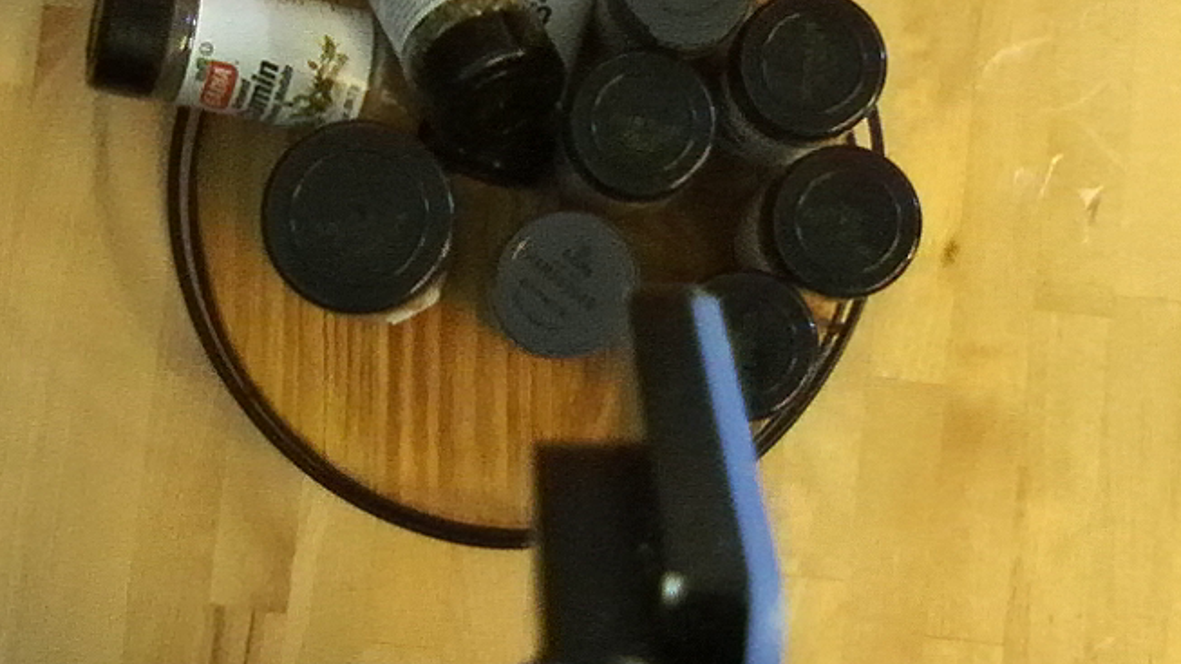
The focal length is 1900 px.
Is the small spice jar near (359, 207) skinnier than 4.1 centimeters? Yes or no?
No.
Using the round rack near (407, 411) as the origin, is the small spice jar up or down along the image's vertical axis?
Up.
